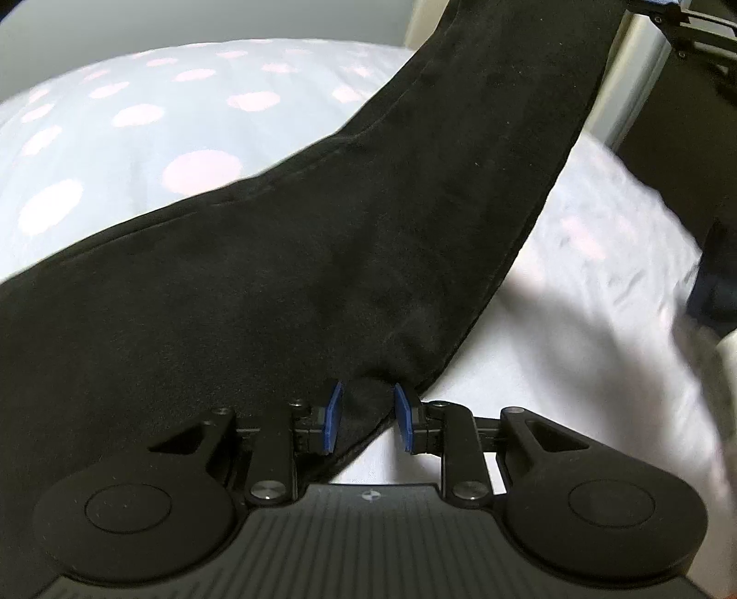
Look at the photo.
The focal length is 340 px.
the bed at (x=138, y=115) z-depth: 30.5 cm
dist point (x=540, y=242) to the bed at (x=138, y=115): 49.1 cm
point (x=273, y=258) depth from viewpoint: 19.0 cm
